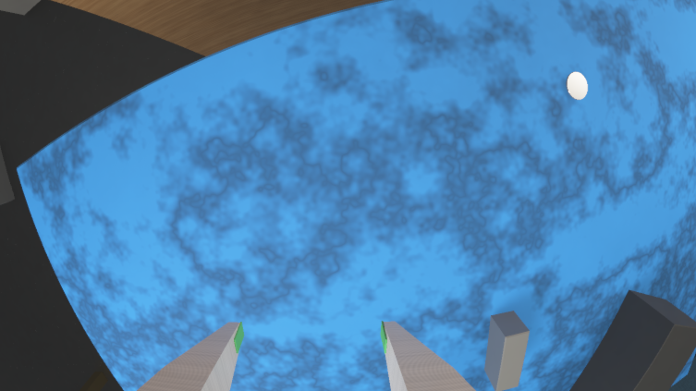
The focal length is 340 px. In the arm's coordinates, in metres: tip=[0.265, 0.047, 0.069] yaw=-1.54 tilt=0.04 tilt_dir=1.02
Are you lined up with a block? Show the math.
Block: pixel (506, 350)
Going straight down, the gripper lands at: (321, 255)
Gap right in the image ≈ 0.140 m
Gap up in the image ≈ -0.069 m
Image right, in the arm's axes = (cos(yaw), sin(yaw)) = (cos(-1.54), sin(-1.54)) = (0.031, -1.000)
Image up, in the arm's axes = (-sin(yaw), cos(yaw)) = (1.000, 0.031)
Move = gap right × image right + gap up × image up = 0.140 × (0.031, -1.000) + (-0.069) × (1.000, 0.031) = (-0.065, -0.142) m
Target = tip + move = (0.265, 0.047) + (-0.065, -0.142) = (0.200, -0.095) m
Length of the move = √((-0.065)² + (-0.142)²) = 0.156 m
Lined up (within 0.02 m)? 0.156 ≥ 0.02, so no
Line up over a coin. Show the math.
Coin: pixel (576, 85)
Going straight down, the gripper lands at: (321, 255)
Gap right in the image ≈ 0.190 m
Gap up in the image ≈ 0.131 m
Image right, in the arm's axes = (cos(yaw), sin(yaw)) = (cos(-1.54), sin(-1.54)) = (0.031, -1.000)
Image up, in the arm's axes = (-sin(yaw), cos(yaw)) = (1.000, 0.031)
Move = gap right × image right + gap up × image up = 0.190 × (0.031, -1.000) + 0.131 × (1.000, 0.031) = (0.137, -0.186) m
Target = tip + move = (0.265, 0.047) + (0.137, -0.186) = (0.402, -0.139) m
Length of the move = √(0.137² + (-0.186)²) = 0.231 m
Lined up before the move (within 0.02 m)? 0.231 ≥ 0.02, so no
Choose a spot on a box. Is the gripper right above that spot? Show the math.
Box: pixel (626, 372)
Going straight down, the gripper lands at: (321, 255)
Gap right in the image ≈ 0.286 m
Gap up in the image ≈ -0.112 m
Image right, in the arm's axes = (cos(yaw), sin(yaw)) = (cos(-1.54), sin(-1.54)) = (0.031, -1.000)
Image up, in the arm's axes = (-sin(yaw), cos(yaw)) = (1.000, 0.031)
Move = gap right × image right + gap up × image up = 0.286 × (0.031, -1.000) + (-0.112) × (1.000, 0.031) = (-0.103, -0.289) m
Target = tip + move = (0.265, 0.047) + (-0.103, -0.289) = (0.162, -0.242) m
Length of the move = √((-0.103)² + (-0.289)²) = 0.307 m
Lined up (within 0.02 m)? 0.307 ≥ 0.02, so no
